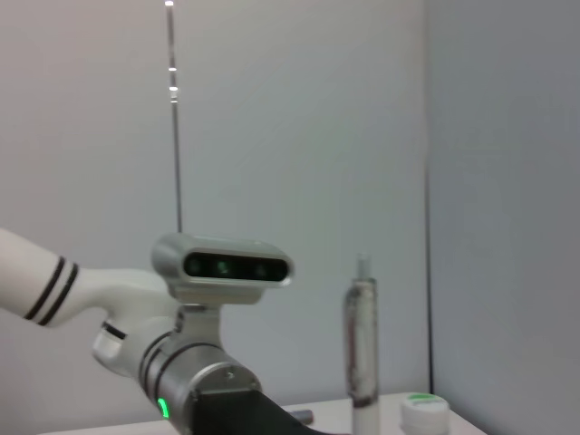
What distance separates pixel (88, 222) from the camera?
roughly 76.5 cm
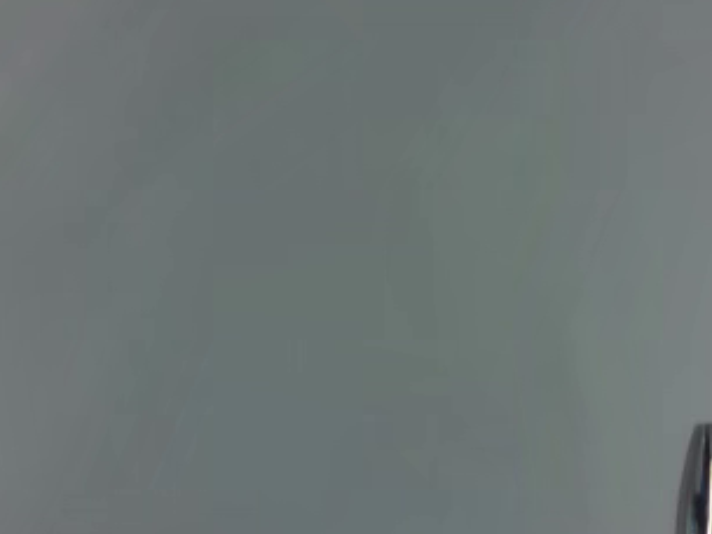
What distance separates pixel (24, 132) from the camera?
roughly 29.4 cm
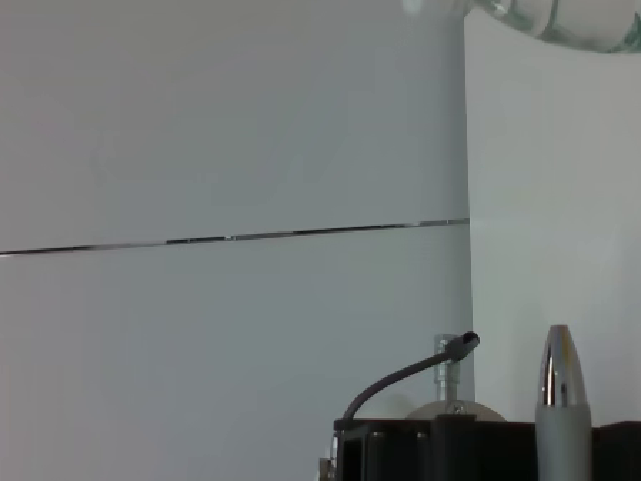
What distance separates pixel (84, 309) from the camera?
roughly 75.0 cm
